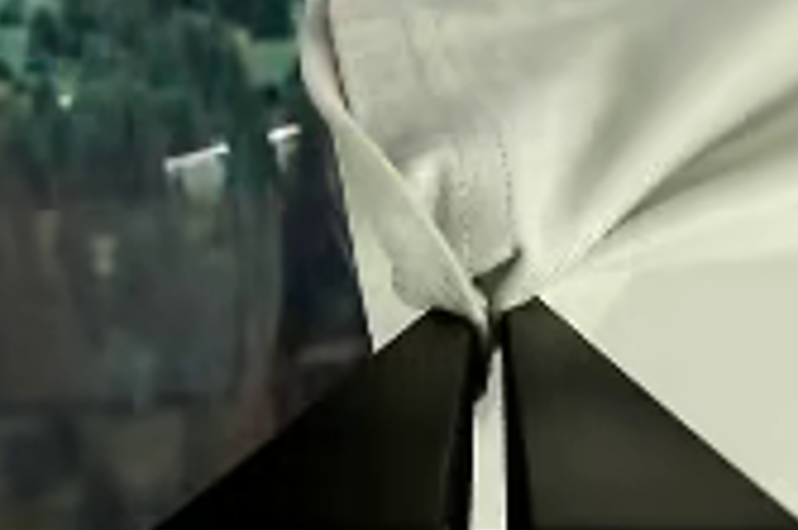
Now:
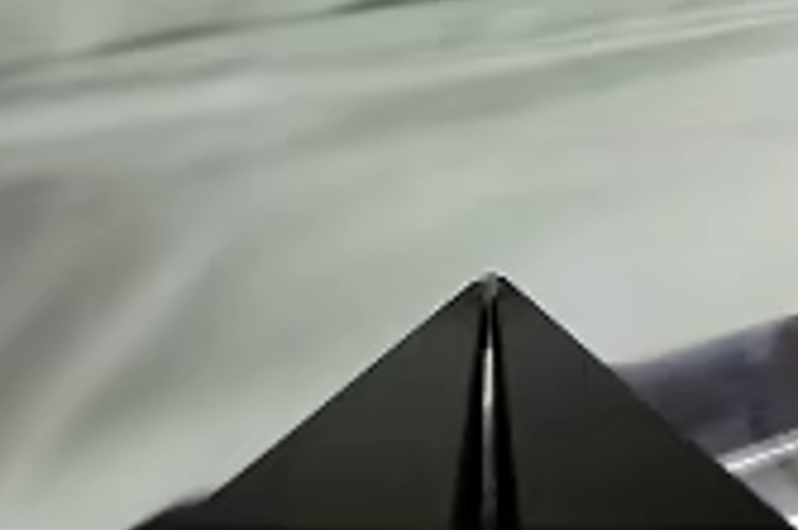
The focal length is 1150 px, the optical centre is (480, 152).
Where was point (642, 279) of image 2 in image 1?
out of view
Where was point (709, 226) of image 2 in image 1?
out of view
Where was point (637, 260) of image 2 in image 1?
out of view
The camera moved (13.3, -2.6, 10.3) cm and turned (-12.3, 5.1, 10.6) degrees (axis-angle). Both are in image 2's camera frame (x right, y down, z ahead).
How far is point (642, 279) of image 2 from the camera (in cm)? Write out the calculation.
Same point in image 1: out of view, so can't triangulate
Depth ≈ 33.2 cm
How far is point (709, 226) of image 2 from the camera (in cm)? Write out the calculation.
Same point in image 1: out of view, so can't triangulate
Depth ≈ 32.8 cm
